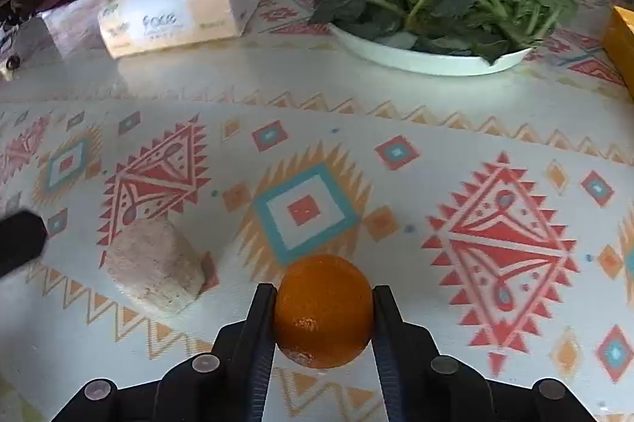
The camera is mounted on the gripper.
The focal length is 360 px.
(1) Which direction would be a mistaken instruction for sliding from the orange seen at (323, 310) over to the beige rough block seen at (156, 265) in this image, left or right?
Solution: right
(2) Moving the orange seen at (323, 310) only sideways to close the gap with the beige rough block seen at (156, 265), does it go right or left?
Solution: left
